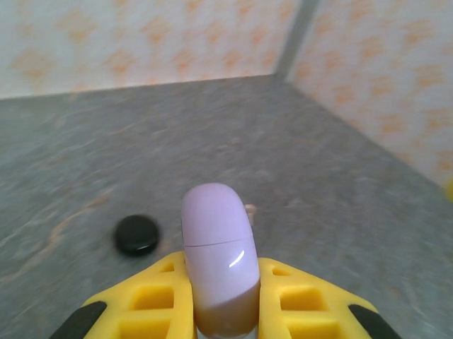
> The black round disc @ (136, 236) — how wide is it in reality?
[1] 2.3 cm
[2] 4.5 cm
2
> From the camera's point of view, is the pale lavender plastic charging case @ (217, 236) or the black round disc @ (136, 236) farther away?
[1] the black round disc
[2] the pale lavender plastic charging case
1
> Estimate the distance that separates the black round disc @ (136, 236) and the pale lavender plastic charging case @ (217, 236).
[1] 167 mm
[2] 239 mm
2
